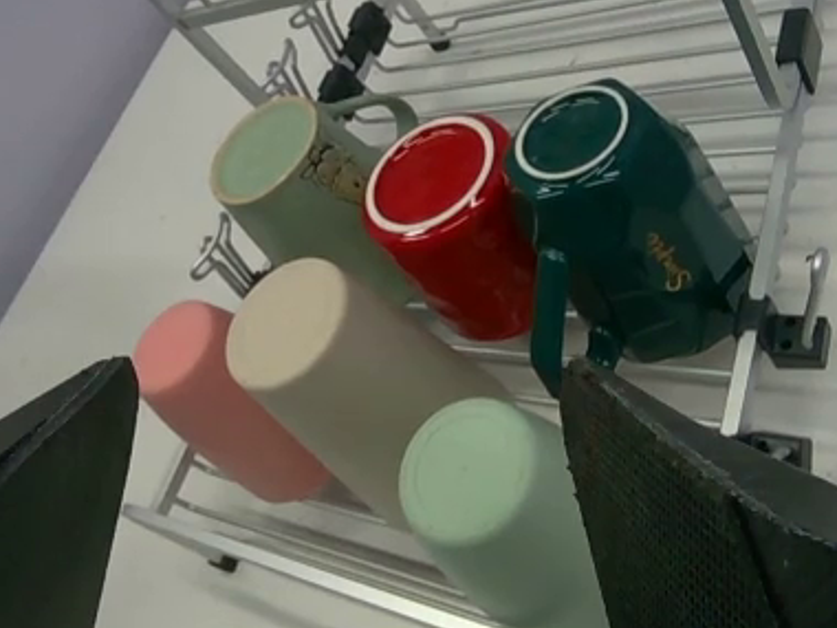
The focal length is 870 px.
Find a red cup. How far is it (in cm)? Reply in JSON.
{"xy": [439, 208], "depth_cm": 39.0}
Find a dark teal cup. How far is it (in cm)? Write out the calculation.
Pixel: (635, 221)
Edges: (537, 250), (724, 193)
Apparent size = √((724 − 537)² + (250 − 193)²) = 195 px
True size ≈ 7.7 cm
Depth = focal length × true size ÷ apparent size = 870 × 7.7 ÷ 195 = 34.4 cm
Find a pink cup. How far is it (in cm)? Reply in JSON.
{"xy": [190, 391], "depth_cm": 40.2}
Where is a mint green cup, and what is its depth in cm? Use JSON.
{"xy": [483, 479], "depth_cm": 27.6}
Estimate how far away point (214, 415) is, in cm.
41.1
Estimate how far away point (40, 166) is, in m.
0.932
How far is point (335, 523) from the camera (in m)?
0.493
